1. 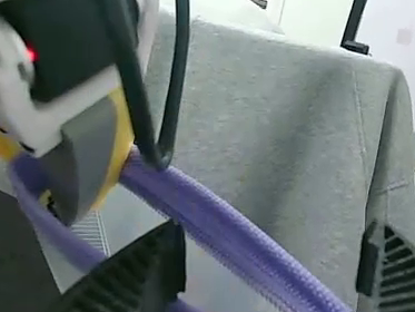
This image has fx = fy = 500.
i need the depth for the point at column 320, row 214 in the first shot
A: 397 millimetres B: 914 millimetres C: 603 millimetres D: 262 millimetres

C

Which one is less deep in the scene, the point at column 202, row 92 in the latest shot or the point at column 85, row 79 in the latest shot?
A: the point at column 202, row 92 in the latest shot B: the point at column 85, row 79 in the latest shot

B

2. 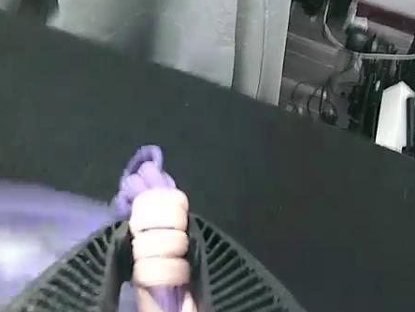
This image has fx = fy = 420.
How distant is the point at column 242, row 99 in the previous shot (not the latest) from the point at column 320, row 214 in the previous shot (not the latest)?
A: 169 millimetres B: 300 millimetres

A

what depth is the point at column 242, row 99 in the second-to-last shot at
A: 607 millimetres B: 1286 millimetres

A

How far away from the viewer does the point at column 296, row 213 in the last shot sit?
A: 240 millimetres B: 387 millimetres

B

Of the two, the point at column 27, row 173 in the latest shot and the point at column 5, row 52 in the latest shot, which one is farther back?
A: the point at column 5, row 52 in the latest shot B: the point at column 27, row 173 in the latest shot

A

